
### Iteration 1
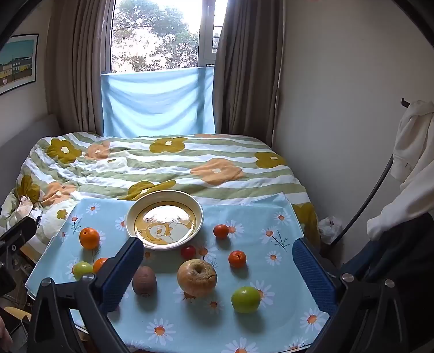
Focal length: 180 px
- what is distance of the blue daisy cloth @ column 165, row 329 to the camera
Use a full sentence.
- Along the camera's viewing axis, the blue daisy cloth @ column 165, row 329 is 212 millimeters out.
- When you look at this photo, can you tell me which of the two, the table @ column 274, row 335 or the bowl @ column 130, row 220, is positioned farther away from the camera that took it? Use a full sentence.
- Of the table @ column 274, row 335 and the bowl @ column 130, row 220, the one farther from the camera is the bowl.

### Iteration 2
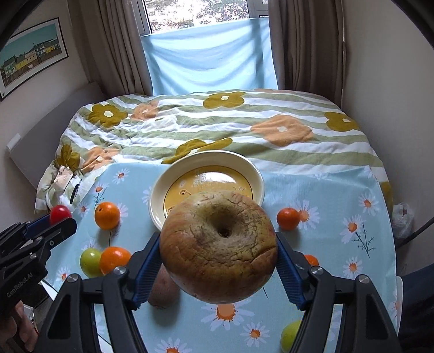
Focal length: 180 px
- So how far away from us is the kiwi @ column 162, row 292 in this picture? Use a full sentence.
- The kiwi @ column 162, row 292 sits 180 millimeters from the camera.
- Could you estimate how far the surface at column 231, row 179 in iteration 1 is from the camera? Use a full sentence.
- The estimated depth of the surface at column 231, row 179 in iteration 1 from the camera is 927 millimeters.

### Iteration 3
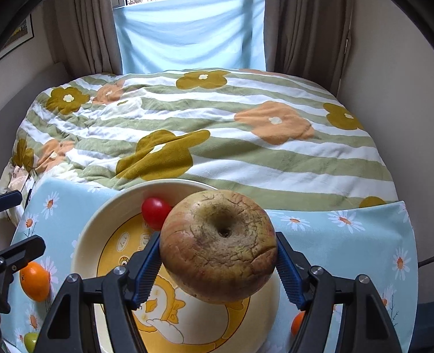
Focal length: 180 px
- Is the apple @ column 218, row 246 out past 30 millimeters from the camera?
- Yes
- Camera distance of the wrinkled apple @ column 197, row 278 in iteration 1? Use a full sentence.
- The distance between the lens and the wrinkled apple @ column 197, row 278 in iteration 1 is 257 millimeters.

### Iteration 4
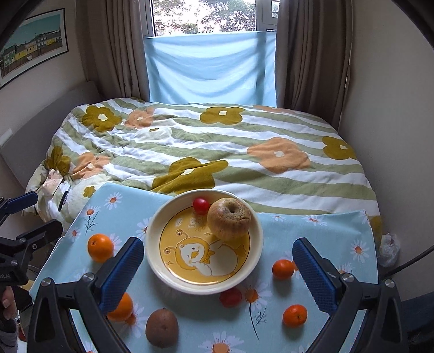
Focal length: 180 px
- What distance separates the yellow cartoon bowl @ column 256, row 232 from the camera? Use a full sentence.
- In this image, the depth of the yellow cartoon bowl @ column 256, row 232 is roughly 278 millimeters.
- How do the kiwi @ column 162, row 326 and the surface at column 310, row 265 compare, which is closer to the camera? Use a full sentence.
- Between the surface at column 310, row 265 and the kiwi @ column 162, row 326, the nearer to the camera turns out to be the surface at column 310, row 265.
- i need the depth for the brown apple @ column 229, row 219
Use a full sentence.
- The image puts the brown apple @ column 229, row 219 at a depth of 256 millimeters.
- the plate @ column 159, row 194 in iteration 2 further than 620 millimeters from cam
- No

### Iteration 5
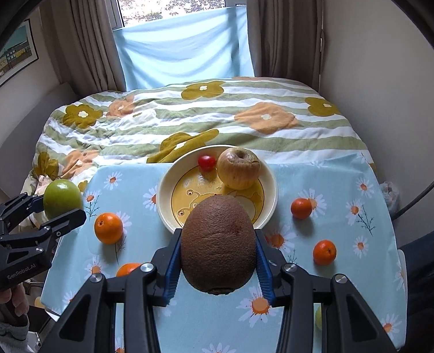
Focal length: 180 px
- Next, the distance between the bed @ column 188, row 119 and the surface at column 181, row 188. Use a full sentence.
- In the real scene, the bed @ column 188, row 119 and the surface at column 181, row 188 are separated by 581 millimeters, point to point.
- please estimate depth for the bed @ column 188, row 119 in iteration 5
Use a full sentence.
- From where the picture was taken, the bed @ column 188, row 119 in iteration 5 is about 816 millimeters away.
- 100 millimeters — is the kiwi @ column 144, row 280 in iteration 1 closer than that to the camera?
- No
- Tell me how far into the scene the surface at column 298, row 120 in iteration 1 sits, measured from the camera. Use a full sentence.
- The camera sees the surface at column 298, row 120 in iteration 1 at a depth of 1135 millimeters.
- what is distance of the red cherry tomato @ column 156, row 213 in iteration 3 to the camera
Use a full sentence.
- The red cherry tomato @ column 156, row 213 in iteration 3 appears at a camera distance of 163 millimeters.
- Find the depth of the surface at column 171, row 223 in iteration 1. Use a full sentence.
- The range from the camera to the surface at column 171, row 223 in iteration 1 is 426 millimeters.
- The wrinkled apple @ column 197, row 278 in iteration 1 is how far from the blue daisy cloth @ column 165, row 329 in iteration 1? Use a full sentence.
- The wrinkled apple @ column 197, row 278 in iteration 1 lies at a distance from the blue daisy cloth @ column 165, row 329 in iteration 1 of about 124 millimeters.
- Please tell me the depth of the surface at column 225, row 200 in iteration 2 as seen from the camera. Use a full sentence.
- Relative to the camera, the surface at column 225, row 200 in iteration 2 sits at a depth of 96 millimeters.
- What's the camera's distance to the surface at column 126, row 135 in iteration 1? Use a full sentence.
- The range from the camera to the surface at column 126, row 135 in iteration 1 is 1573 millimeters.
